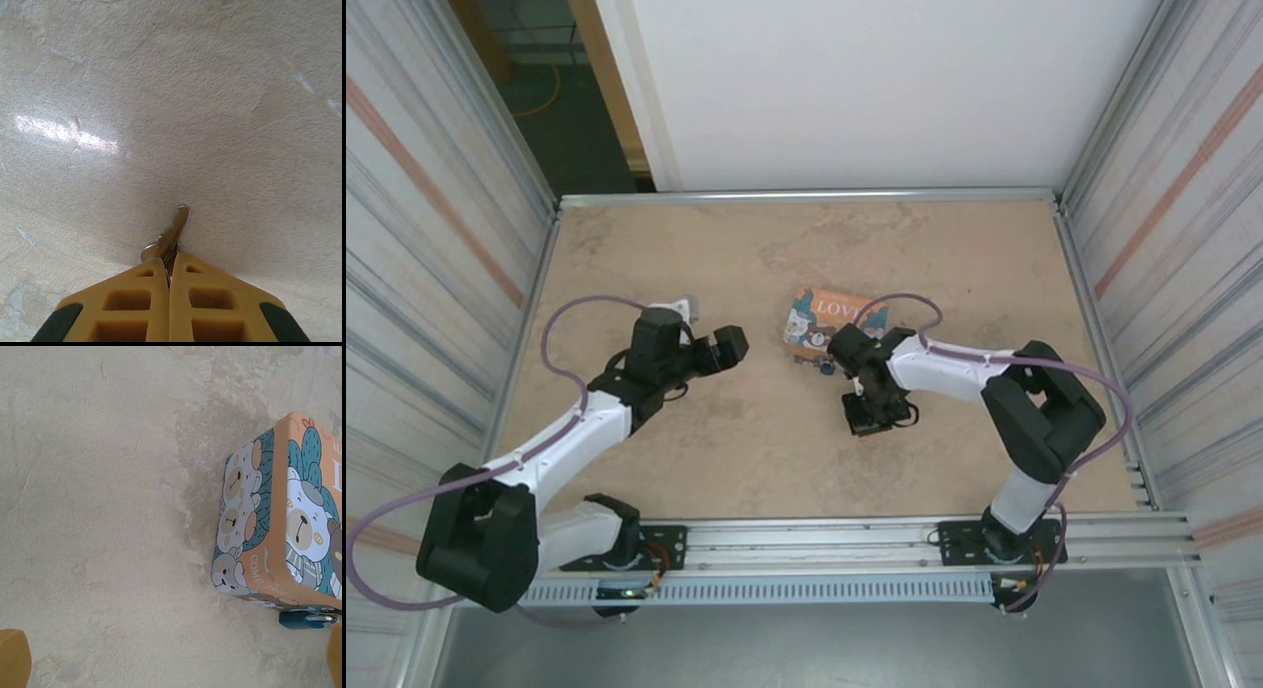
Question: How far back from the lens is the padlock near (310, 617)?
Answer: 25.0 cm

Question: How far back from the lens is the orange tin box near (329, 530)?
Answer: 21.6 cm

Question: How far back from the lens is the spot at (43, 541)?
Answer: 19.2 cm

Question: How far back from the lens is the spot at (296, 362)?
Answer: 40.6 cm

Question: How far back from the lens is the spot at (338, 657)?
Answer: 8.8 cm

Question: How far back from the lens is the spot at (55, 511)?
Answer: 20.1 cm

